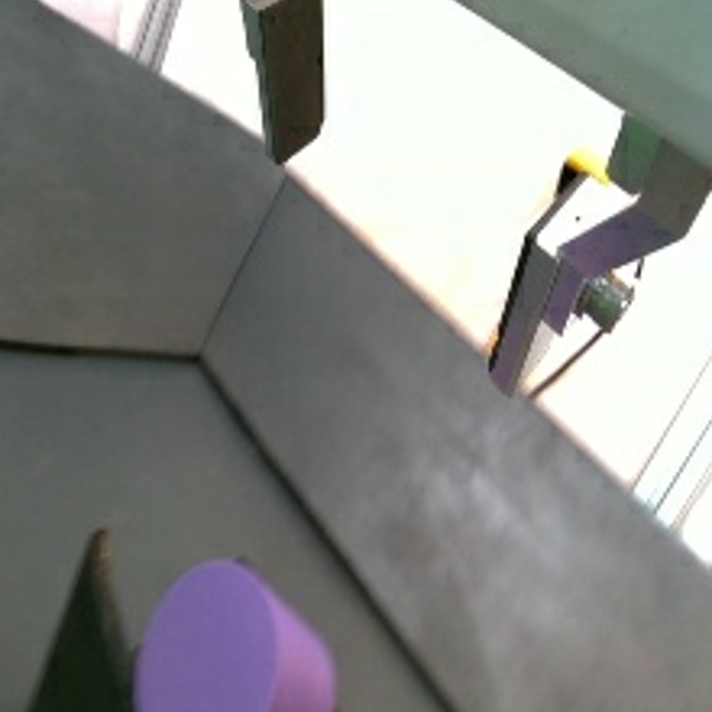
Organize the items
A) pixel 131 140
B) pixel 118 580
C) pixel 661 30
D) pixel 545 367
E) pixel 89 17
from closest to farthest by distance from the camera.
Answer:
pixel 661 30, pixel 118 580, pixel 131 140, pixel 545 367, pixel 89 17

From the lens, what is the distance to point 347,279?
1.747 ft

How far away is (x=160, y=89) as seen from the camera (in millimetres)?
477

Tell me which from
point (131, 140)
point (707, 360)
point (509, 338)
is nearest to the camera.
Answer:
point (509, 338)

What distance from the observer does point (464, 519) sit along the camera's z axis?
0.408m

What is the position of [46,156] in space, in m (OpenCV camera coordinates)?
(-0.236, -0.114, 0.383)

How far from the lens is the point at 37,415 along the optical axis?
0.331m

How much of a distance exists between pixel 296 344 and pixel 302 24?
36.3 cm

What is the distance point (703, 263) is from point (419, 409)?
0.297 meters

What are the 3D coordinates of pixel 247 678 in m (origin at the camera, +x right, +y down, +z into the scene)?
(-0.035, 0.079, 0.166)

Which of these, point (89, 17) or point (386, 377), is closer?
point (386, 377)

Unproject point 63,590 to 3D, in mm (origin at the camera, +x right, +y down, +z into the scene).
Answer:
(-149, 90, 259)

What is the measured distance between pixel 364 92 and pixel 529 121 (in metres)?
0.219

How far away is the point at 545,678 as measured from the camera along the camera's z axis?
0.353m

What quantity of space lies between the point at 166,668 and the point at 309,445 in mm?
274

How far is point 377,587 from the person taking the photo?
0.385m

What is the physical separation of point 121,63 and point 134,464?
0.901 ft

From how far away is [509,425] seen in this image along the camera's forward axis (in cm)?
44.8

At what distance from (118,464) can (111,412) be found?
0.151 ft

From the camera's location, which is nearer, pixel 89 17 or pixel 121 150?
pixel 121 150

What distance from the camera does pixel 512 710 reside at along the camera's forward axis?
0.345 metres

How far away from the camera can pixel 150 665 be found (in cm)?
17.2
